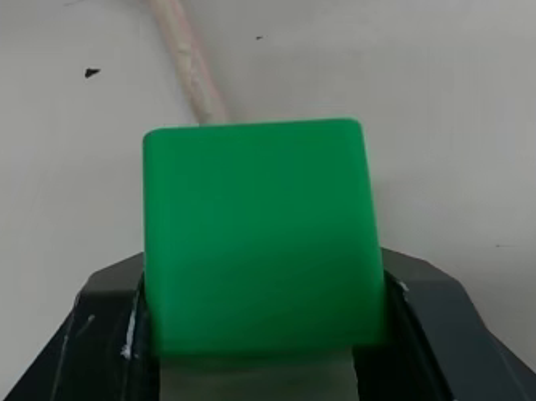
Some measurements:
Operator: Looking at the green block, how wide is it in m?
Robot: 0.027 m
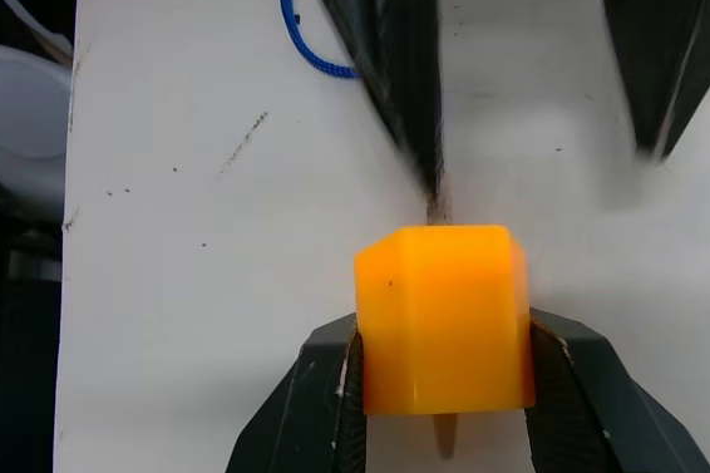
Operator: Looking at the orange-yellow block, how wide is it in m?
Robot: 0.030 m
